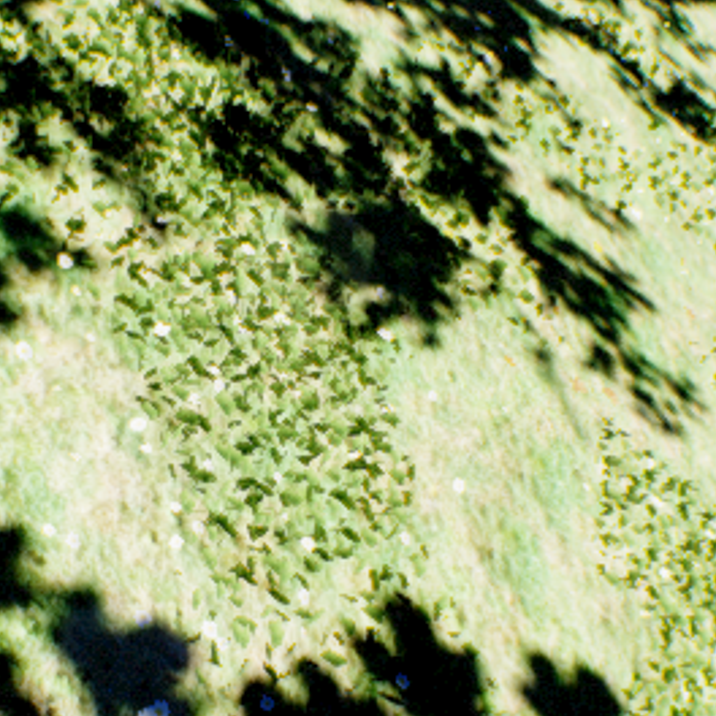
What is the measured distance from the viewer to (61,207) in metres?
4.42

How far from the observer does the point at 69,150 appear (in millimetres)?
4661

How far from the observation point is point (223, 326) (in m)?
4.63

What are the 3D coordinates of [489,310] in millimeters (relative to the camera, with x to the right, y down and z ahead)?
(889, -309, 6388)

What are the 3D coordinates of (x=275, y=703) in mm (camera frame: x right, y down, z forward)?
(-371, 1539, 3715)

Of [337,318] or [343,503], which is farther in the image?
[337,318]

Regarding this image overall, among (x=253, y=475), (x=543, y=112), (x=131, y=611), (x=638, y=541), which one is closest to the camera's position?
(x=131, y=611)

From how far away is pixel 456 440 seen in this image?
17.8ft

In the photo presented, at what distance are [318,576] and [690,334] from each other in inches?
201

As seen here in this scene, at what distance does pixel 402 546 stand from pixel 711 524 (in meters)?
3.11

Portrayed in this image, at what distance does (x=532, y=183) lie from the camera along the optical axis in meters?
7.79

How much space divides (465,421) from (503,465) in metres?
0.36

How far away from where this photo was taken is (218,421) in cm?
434

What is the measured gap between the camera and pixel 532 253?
708cm

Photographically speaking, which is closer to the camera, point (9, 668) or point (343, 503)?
point (9, 668)

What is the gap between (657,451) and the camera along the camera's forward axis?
6.80 meters

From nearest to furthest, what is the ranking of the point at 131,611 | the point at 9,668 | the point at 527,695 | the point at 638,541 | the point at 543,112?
1. the point at 9,668
2. the point at 131,611
3. the point at 527,695
4. the point at 638,541
5. the point at 543,112

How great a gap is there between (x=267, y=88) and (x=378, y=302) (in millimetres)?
1693

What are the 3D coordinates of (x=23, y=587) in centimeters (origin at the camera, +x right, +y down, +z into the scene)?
(-135, 92, 327)

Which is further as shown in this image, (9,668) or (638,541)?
(638,541)

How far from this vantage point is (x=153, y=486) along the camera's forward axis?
3.90 metres

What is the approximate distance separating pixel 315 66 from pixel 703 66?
756 centimetres

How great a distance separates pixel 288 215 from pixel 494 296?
5.73 ft
